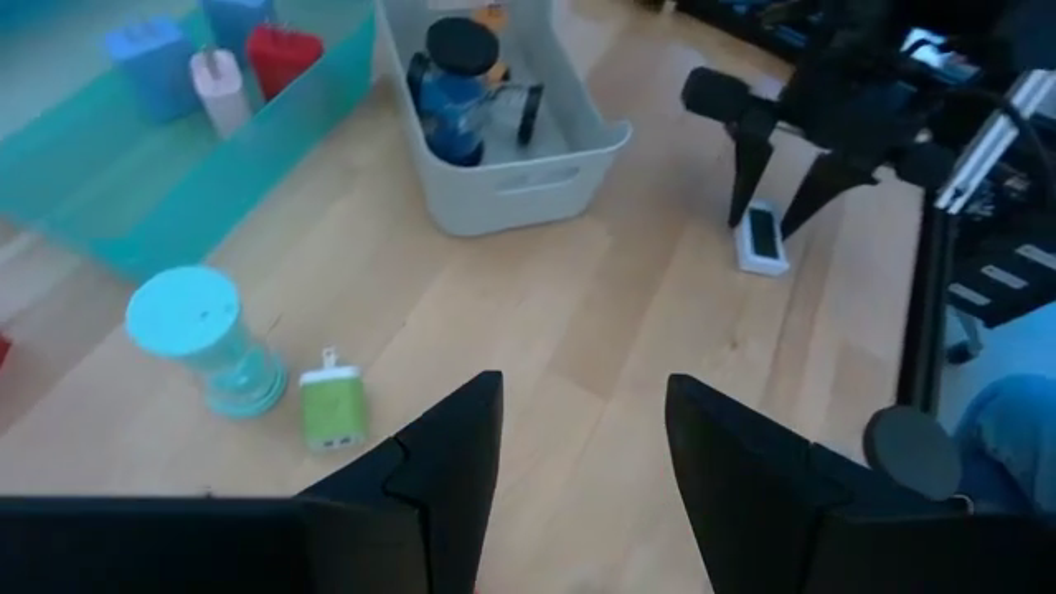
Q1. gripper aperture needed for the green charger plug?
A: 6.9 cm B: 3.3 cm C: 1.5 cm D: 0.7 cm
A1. B: 3.3 cm

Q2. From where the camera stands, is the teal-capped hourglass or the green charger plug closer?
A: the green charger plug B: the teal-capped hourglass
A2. B: the teal-capped hourglass

